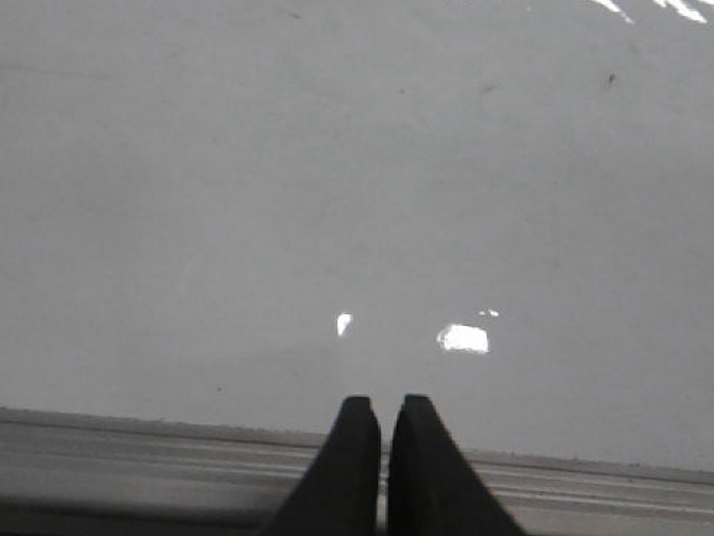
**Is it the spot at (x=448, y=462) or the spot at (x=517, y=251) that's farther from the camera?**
The spot at (x=517, y=251), I'd say.

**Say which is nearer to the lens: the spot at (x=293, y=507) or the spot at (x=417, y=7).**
That's the spot at (x=293, y=507).

